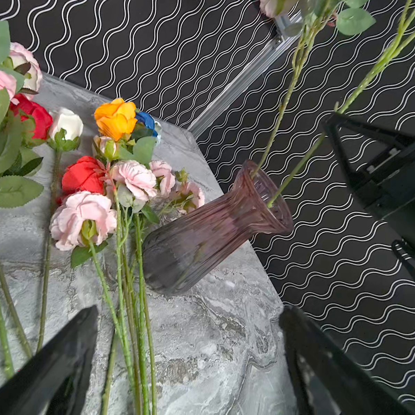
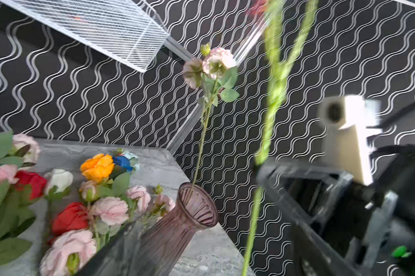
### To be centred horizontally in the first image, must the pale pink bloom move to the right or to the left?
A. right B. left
A.

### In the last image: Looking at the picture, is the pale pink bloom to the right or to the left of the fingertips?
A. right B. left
B.

